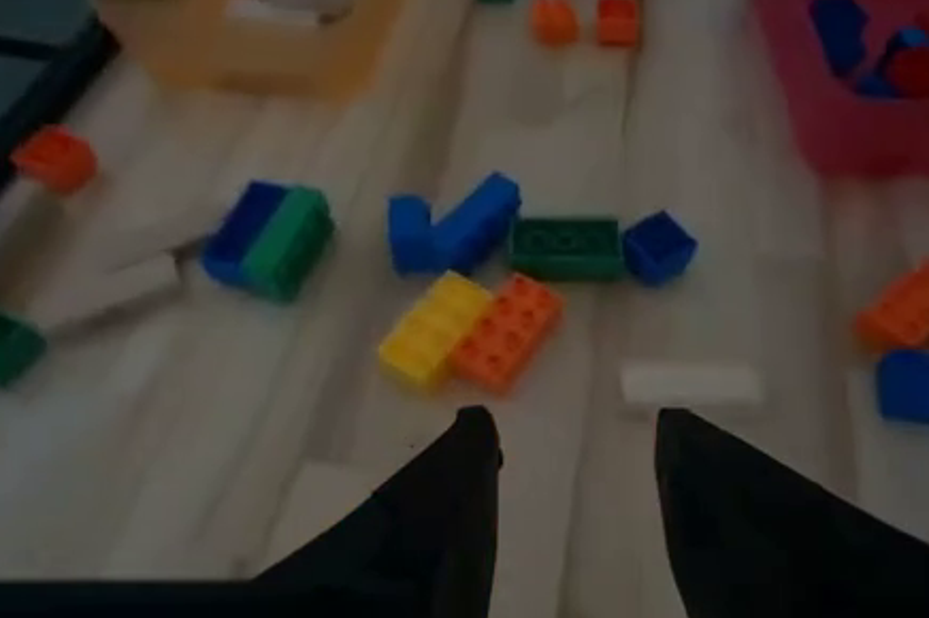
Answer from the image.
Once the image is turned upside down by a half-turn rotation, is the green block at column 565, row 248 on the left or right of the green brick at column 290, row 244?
Left.

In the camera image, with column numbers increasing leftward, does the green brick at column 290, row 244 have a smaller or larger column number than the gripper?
Larger.

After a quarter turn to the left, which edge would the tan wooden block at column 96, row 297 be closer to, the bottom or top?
Bottom.

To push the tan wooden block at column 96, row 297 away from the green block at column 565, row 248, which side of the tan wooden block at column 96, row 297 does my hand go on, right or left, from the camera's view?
Right.

